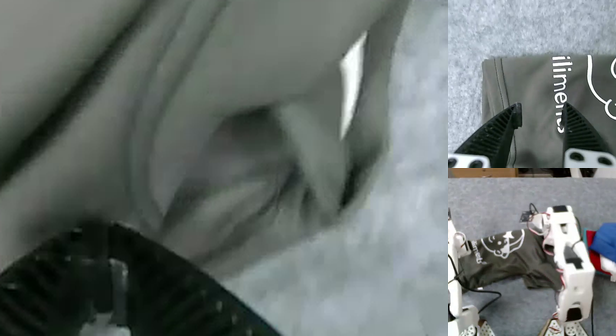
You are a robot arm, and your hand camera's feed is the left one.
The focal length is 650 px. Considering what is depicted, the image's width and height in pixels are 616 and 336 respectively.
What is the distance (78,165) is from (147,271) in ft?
0.095

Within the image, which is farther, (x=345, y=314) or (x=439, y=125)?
(x=345, y=314)

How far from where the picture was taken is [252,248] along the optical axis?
0.144 m

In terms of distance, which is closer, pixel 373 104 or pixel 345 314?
pixel 373 104

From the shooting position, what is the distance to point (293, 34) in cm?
12.0

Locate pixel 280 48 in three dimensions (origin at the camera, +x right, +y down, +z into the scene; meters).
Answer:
(0.010, -0.022, 0.120)

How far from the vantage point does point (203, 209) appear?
0.457 ft

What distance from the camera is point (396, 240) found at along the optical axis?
0.153 metres

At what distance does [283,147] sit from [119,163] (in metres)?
0.033

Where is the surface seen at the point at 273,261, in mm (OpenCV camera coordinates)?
(11, 21, 152)

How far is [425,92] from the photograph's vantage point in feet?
0.447

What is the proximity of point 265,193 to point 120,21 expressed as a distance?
0.154 ft

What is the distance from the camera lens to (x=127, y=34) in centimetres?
12.0

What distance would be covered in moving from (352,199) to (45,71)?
2.68 inches

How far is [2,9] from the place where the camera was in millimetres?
117

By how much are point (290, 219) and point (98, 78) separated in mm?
50

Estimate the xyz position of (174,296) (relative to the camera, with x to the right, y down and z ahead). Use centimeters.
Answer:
(-0.8, 2.2, 11.0)

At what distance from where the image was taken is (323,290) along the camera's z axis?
0.519 feet

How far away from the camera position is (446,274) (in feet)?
0.518
